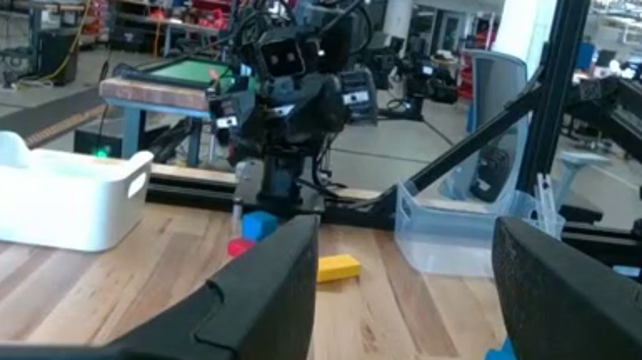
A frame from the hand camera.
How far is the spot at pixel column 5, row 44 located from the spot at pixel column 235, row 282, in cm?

562.5 cm.

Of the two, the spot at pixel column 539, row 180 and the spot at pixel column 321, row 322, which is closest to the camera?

The spot at pixel column 321, row 322.

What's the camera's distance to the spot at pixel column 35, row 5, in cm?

461.9 cm.

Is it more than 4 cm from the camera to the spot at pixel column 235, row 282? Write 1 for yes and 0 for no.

1

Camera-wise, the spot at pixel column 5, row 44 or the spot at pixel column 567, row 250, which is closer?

The spot at pixel column 567, row 250.

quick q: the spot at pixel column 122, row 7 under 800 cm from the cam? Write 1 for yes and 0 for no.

1

